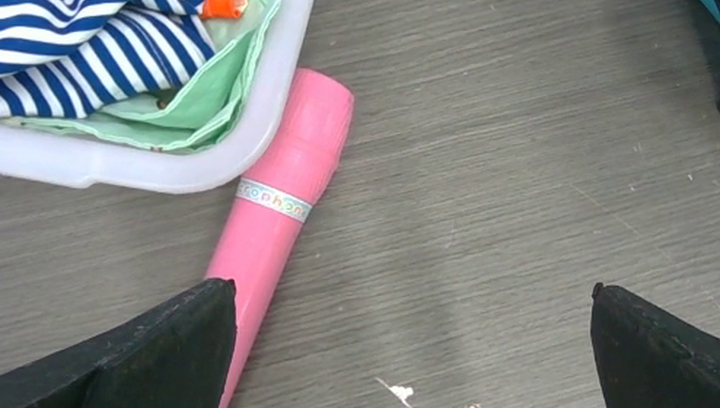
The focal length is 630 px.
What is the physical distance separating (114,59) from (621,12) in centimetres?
26.7

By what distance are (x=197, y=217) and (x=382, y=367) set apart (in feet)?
0.406

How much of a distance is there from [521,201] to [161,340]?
25.5cm

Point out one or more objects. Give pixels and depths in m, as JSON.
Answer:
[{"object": "pink microphone", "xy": [277, 206], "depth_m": 0.300}]

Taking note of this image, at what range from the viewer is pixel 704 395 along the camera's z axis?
84mm

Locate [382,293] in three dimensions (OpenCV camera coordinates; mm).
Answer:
(13, 47, 328)

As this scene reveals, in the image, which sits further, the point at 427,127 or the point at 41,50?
the point at 427,127

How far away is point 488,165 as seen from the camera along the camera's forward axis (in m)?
0.337

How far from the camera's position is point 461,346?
1.057 feet

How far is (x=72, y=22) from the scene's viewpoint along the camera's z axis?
0.253 meters

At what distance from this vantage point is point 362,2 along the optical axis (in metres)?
0.354

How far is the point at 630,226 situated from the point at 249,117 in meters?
0.212

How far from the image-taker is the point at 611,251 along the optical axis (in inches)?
12.86

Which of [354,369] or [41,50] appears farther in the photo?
[354,369]

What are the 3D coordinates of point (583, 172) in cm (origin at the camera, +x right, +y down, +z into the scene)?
(12.3, -1.7, 33.4)

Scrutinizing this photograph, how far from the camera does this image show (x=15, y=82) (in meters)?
0.268

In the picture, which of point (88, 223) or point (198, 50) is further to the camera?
point (88, 223)

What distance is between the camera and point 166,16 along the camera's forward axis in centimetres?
29.7
